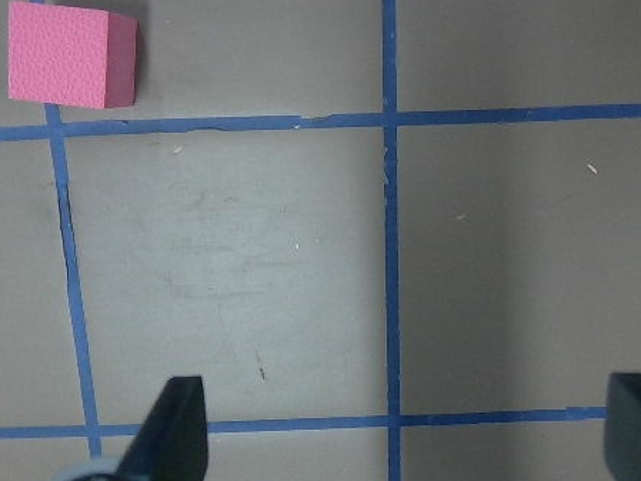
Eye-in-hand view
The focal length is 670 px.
**Question:** The spot at pixel (394, 54) — depth? [m] Just the number.
**Answer:** 0.467

**Question:** Give me the depth of the spot at pixel (583, 89). [m] Just the number.
**Answer:** 0.467

**Question:** How far is the spot at pixel (428, 333) from me, looking through this camera? [m] Just the number.
**Answer:** 0.520

**Question:** How far is the spot at pixel (583, 89) located from the spot at pixel (608, 137)? [m] Just the number.
**Answer:** 0.041

**Question:** How far off is the spot at pixel (183, 314) from the spot at pixel (274, 129)? [m] Just the number.
**Answer:** 0.161

**Question:** How far does the spot at pixel (274, 129) lie from the point of view of this shot? [m] Just the number.
**Answer:** 0.484

**Question:** Let me know the depth of the spot at pixel (380, 367). [m] Just the number.
**Answer:** 0.529

**Question:** The spot at pixel (608, 137): more than 0.32m from the lens or not? True or false?
**Answer:** True

